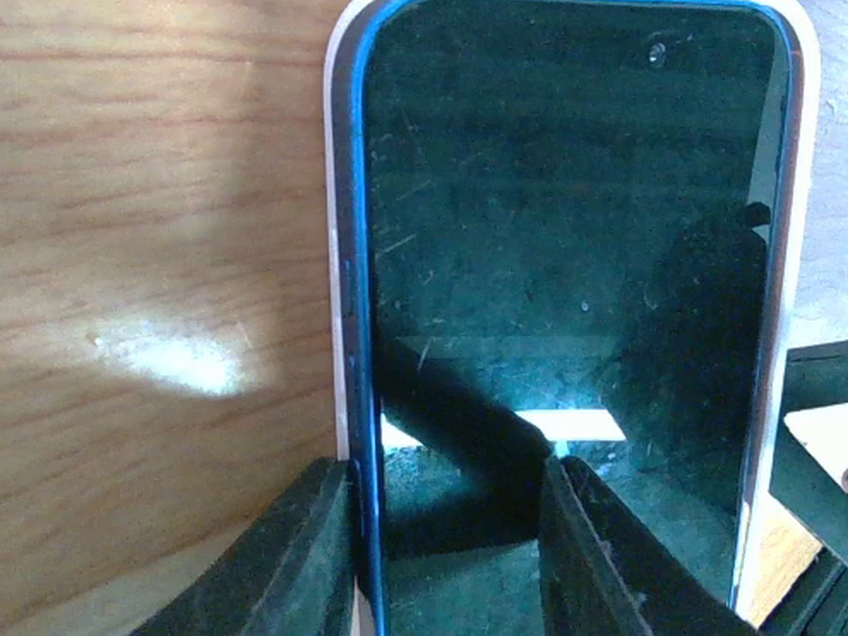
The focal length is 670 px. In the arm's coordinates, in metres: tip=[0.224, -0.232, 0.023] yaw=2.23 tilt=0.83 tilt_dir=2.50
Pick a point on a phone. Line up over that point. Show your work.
Phone: at (581, 235)
Spot straight below the gripper: (447, 499)
Error right in the image ~ 0.017 m
Error up in the image ~ 0.037 m
Image right, in the arm's axes = (cos(yaw), sin(yaw)) = (cos(2.23), sin(2.23)) = (-0.612, 0.790)
Image up, in the arm's axes = (-sin(yaw), cos(yaw)) = (-0.790, -0.612)
Move = error right * image right + error up * image up = 0.017 * (-0.612, 0.790) + 0.037 * (-0.790, -0.612) = (-0.040, -0.009) m
New position = tip + move = (0.224, -0.232) + (-0.040, -0.009) = (0.184, -0.241) m
Distance to move = sqrt((-0.040)**2 + (-0.009)**2) = 0.041 m
Lined up already (within 0.02 m)? 0.041 >= 0.02, so no
